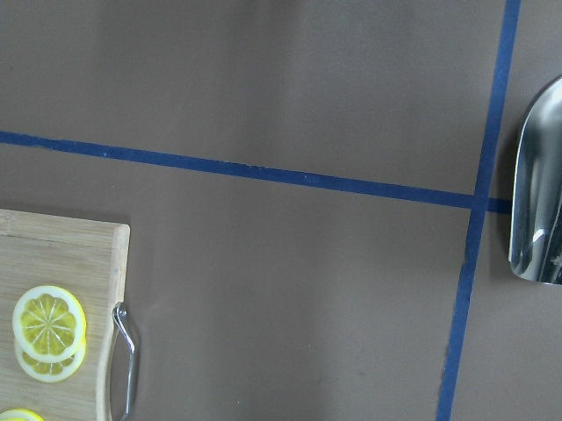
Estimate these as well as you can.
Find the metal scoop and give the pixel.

[536, 193]

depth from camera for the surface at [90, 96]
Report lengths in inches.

12.6 inches

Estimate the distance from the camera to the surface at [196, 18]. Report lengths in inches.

12.1 inches

